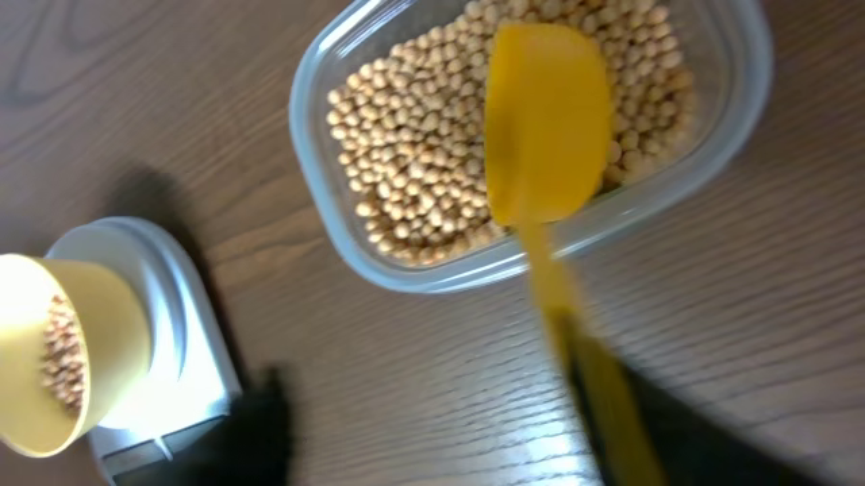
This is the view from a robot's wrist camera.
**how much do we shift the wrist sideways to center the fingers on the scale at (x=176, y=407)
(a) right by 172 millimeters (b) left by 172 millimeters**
b

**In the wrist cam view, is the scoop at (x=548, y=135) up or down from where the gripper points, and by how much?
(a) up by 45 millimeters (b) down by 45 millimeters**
a

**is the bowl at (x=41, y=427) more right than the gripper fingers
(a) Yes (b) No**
b

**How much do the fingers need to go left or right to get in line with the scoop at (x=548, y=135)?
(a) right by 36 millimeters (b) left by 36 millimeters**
a

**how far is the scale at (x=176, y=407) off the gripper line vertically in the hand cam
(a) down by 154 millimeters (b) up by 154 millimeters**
a

